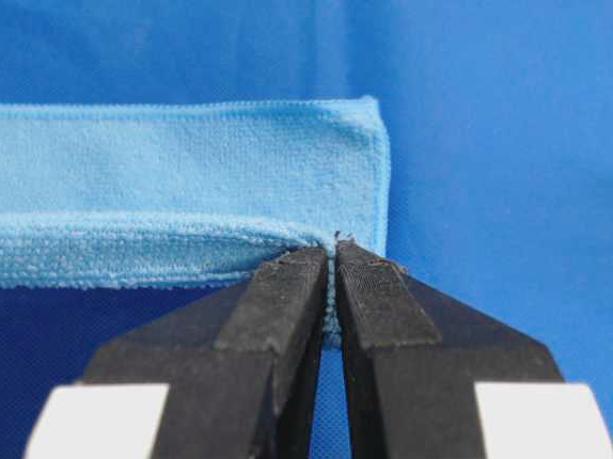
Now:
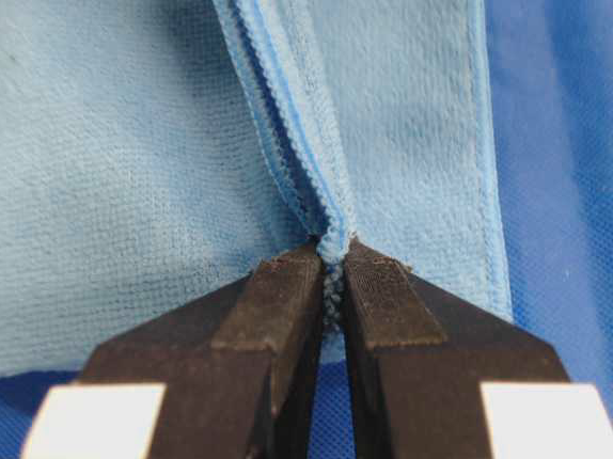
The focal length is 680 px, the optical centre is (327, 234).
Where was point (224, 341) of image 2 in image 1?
on the gripper
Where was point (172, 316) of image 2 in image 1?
on the gripper
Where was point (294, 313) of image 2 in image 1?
on the gripper
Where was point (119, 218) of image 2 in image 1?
out of view
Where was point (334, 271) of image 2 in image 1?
moved
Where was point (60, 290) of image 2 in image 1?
out of view
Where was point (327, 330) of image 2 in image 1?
moved
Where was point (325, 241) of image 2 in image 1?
moved
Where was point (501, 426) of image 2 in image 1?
on the gripper
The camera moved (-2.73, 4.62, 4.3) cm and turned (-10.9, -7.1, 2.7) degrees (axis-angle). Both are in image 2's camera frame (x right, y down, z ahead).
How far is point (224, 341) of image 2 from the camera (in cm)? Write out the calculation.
Match in image 1: it moves with the camera, so can't triangulate
Depth by eye: about 8.7 cm
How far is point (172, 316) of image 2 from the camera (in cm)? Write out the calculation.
Match in image 1: it moves with the camera, so can't triangulate
Depth by eye: about 9.6 cm
